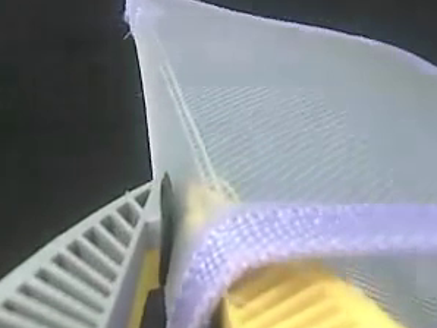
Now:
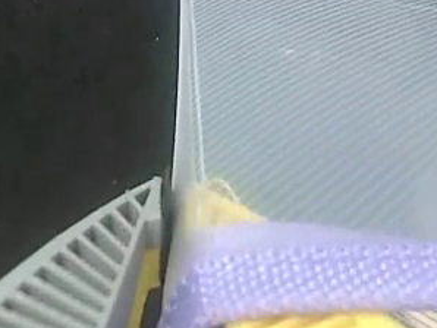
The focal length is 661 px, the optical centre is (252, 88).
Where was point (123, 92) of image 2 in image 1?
[97, 143]
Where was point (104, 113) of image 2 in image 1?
[80, 161]
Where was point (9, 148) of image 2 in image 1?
out of view
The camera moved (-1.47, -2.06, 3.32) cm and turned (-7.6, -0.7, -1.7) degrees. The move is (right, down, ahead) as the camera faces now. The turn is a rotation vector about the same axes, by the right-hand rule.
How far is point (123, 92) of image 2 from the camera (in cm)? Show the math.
In image 1: (97, 143)
Lens distortion: small
Without the rotation = (97, 143) rotated by (7.6, 0.7, 1.7) degrees = (106, 51)
Shift in y = 51 - 92 = -41 px
Pixels from centre = 51 - 88 = -37 px
Depth = (focal length * move down - pixels from centre * move ahead) / shift = (661 * (-2.06) - (-37) * 3.32) / (-41) = (-1361.66 - (-122.84)) / (-41) = -1238.82 / (-41) = 30.2 cm
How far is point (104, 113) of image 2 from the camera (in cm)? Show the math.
In image 1: (80, 161)
Lens distortion: small
Without the rotation = (80, 161) rotated by (7.6, 0.7, 1.7) degrees = (89, 68)
Shift in y = 68 - 113 = -45 px
Pixels from centre = 68 - 88 = -20 px
Depth = (focal length * move down - pixels from centre * move ahead) / shift = (661 * (-2.06) - (-20) * 3.32) / (-45) = (-1361.66 - (-66.4)) / (-45) = -1295.26 / (-45) = 28.8 cm
